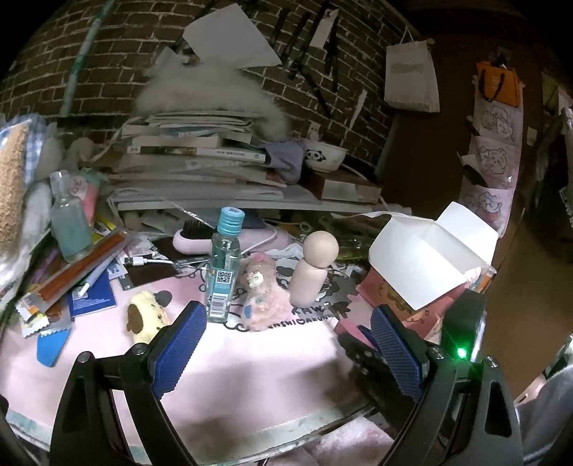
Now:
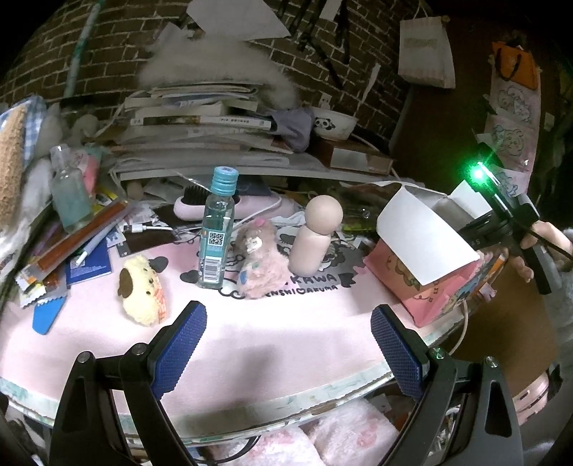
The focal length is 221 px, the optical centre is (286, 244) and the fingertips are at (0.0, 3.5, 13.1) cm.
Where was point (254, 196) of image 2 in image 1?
[250, 229]
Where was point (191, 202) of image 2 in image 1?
[190, 236]
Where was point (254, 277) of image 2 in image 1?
[258, 311]
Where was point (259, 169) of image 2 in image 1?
[256, 202]
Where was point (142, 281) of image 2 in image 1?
[151, 317]
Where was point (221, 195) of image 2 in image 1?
[227, 235]
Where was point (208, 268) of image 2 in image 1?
[215, 304]
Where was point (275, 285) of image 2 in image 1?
[278, 318]
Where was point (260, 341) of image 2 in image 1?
[265, 369]
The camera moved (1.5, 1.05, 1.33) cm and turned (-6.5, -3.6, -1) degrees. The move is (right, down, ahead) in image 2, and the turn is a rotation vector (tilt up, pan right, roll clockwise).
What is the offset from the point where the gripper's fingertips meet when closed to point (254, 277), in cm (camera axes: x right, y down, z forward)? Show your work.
Match in image 1: (258, 311)
Lens distortion: small
Without the rotation = (258, 311) rotated by (6.5, 3.6, 1) degrees = (272, 284)
Parallax in x = 272 - 254 = 18 px
Pixels from centre = 272 - 286 = -14 px
Depth = (focal length * move right - pixels from centre * move ahead) / parallax = (221 * 1.5 - (-14) * 1.33) / 18 = (331.5 - (-18.62)) / 18 = 350.12 / 18 = 19.5 cm
Right of the camera = (x - centre x) * depth / focal length = (254 - 286) * 19.5 / 221 = -2.8 cm
Down from the camera = (y - centre y) * depth / focal length = (277 - 244) * 19.5 / 221 = 2.9 cm
Offset = (right, down, depth) - fingertips = (-2.8, 2.9, 19.5) - (0.0, 3.5, 13.1) = (-2.8, -0.6, 6.4) cm
Between the fingers? no
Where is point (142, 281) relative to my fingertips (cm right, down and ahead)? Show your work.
Match in image 1: (151, 317)
Lens distortion: large, but it has little effect on this depth
Without the rotation = (151, 317) rotated by (6.5, 3.6, 1) degrees = (172, 286)
Parallax in x = 172 - 142 = 30 px
Pixels from centre = 172 - 286 = -114 px
Depth = (focal length * move right - pixels from centre * move ahead) / parallax = (221 * 1.5 - (-114) * 1.33) / 30 = (331.5 - (-151.62)) / 30 = 483.12 / 30 = 16.1 cm
Right of the camera ~ -12.6 cm
Down from the camera ~ 3.3 cm
Offset = (right, down, depth) - fingertips = (-12.6, 3.3, 16.1) - (0.0, 3.5, 13.1) = (-12.6, -0.2, 3.0) cm
Between the fingers? no
